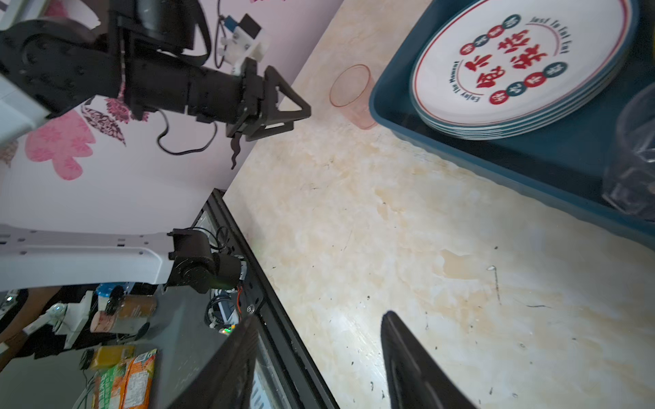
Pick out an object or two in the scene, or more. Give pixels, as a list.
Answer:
- pinkish cup [352, 94]
- dark teal plastic bin [496, 166]
- clear cup [635, 152]

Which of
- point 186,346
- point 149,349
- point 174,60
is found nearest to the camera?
point 174,60

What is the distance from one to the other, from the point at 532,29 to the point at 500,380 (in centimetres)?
35.6

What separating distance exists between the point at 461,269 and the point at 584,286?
9.1cm

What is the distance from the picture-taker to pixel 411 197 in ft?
1.049

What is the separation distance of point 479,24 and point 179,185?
725 millimetres

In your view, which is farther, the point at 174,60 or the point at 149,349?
the point at 149,349

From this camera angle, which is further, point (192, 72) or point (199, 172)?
point (199, 172)

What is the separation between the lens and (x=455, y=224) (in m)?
0.275

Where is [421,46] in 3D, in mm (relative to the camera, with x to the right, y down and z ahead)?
(154, -206, 341)

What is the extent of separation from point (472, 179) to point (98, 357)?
0.902m

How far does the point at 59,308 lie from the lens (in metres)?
1.006

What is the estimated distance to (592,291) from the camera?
19.6cm

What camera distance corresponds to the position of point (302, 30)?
65.5cm

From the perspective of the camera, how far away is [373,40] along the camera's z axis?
488mm

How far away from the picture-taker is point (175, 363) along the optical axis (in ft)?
1.700

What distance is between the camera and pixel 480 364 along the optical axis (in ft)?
0.727

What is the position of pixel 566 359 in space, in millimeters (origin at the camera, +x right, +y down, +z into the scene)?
(207, 130, 192)
